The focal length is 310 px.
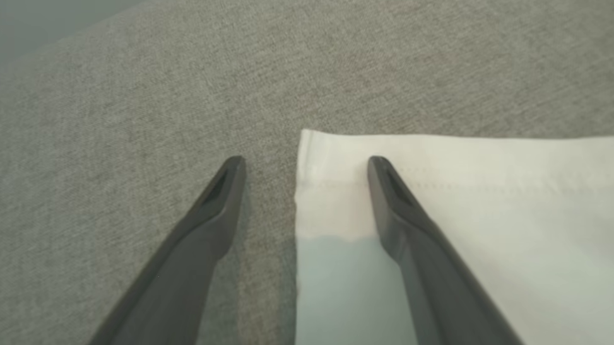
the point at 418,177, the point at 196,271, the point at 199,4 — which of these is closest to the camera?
the point at 196,271

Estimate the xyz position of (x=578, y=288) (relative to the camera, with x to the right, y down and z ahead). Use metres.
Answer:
(0.076, 0.032, 0.086)

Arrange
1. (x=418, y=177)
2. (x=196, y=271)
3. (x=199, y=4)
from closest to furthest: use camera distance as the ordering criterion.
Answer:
(x=196, y=271) < (x=418, y=177) < (x=199, y=4)

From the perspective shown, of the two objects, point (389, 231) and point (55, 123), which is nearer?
point (389, 231)

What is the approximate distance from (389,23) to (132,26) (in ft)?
0.435

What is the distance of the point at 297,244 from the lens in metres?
0.102

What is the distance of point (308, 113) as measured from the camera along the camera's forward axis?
11.8cm

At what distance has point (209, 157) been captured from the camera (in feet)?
0.386

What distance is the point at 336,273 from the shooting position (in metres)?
0.097

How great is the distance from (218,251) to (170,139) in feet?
0.202

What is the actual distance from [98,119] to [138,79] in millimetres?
25

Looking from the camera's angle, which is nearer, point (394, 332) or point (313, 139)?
point (394, 332)

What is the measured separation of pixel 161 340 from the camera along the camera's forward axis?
2.48 inches

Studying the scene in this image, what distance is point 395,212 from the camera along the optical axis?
0.263 ft

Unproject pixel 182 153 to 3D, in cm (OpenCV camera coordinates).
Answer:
(-5.0, -0.8, 12.0)

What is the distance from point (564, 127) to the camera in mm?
103

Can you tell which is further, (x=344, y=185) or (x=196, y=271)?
(x=344, y=185)

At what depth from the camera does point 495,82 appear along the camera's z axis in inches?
4.39

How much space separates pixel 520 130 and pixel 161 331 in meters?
0.121

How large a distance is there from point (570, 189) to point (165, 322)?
0.118 metres

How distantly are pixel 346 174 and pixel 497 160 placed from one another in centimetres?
5.0

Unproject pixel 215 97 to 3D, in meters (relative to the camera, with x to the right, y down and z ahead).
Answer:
(-0.039, -0.032, 0.127)

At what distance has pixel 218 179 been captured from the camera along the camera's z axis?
3.67 inches
